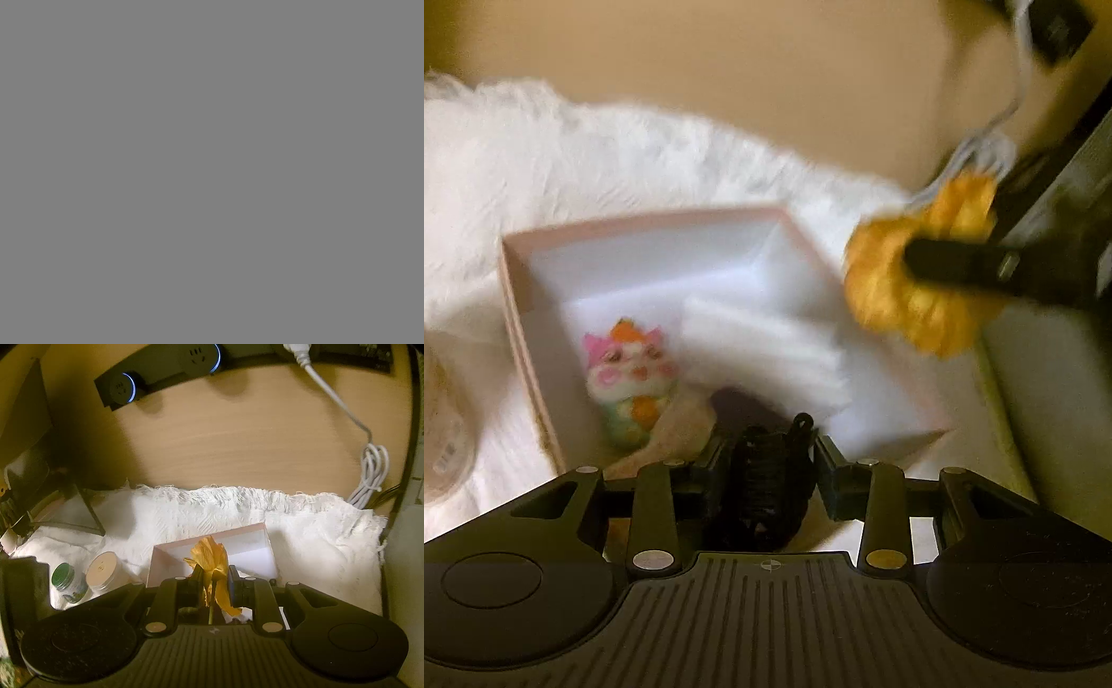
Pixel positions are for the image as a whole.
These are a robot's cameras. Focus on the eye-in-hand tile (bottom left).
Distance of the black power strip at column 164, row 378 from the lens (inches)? approx. 9.7 in
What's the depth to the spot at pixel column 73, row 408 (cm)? approx. 32.7 cm
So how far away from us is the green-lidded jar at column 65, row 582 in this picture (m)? approx. 0.317 m
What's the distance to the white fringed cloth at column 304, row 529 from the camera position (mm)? approx. 335 mm
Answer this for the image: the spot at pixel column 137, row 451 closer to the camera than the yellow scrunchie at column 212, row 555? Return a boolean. false
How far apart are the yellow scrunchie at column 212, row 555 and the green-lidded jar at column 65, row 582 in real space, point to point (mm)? approx. 386 mm
